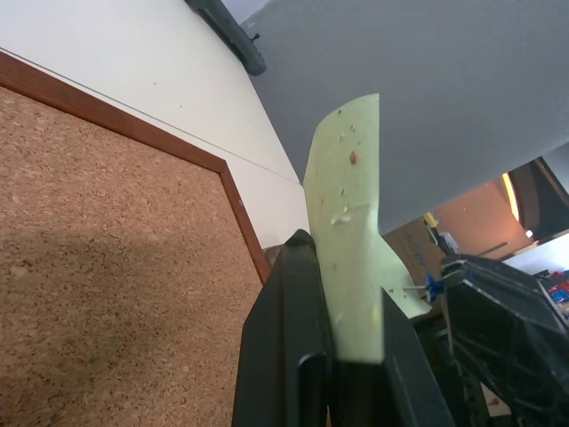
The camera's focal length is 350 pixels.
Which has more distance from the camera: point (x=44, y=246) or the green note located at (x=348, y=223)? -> That's point (x=44, y=246).
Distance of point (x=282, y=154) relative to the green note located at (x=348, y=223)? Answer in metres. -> Straight line: 0.520 metres.
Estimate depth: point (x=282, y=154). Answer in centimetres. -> That's 57.7 centimetres.
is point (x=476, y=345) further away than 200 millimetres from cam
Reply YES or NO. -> NO
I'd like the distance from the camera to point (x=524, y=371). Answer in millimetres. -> The camera is 87 millimetres from point (x=524, y=371).
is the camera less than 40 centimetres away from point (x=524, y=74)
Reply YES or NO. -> NO
